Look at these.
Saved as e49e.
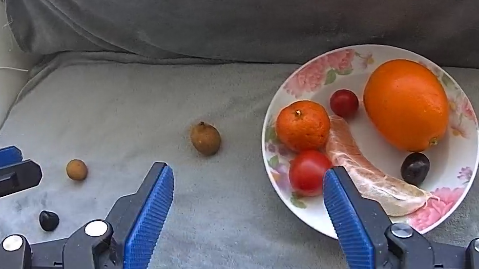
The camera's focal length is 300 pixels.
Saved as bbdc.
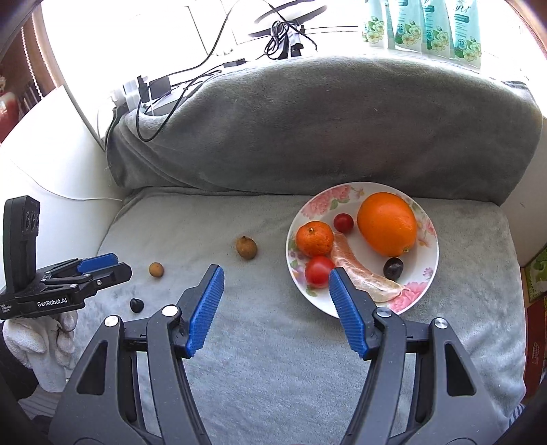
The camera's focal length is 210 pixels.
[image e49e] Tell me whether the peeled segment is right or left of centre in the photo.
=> right
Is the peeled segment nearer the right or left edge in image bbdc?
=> right
